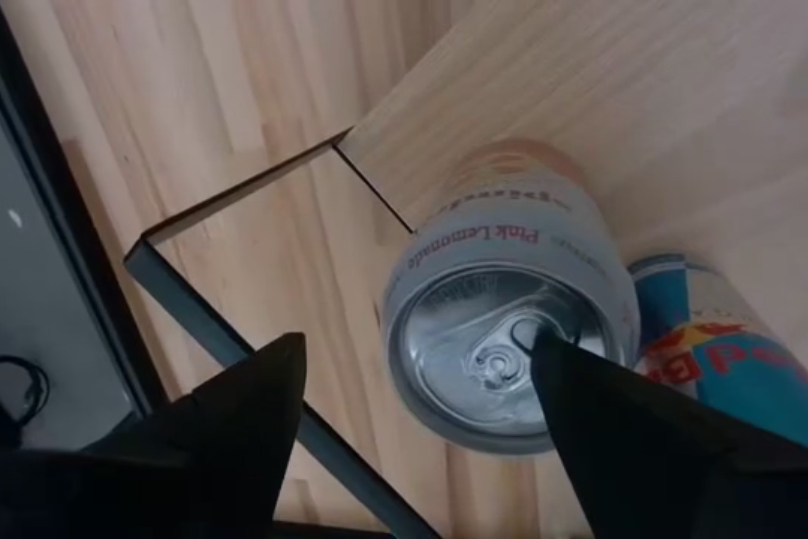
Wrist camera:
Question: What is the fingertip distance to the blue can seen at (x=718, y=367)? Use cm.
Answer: 9.1 centimeters

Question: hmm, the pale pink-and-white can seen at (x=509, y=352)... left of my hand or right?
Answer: right

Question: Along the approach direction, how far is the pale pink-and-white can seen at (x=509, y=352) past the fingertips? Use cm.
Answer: 0.7 centimeters

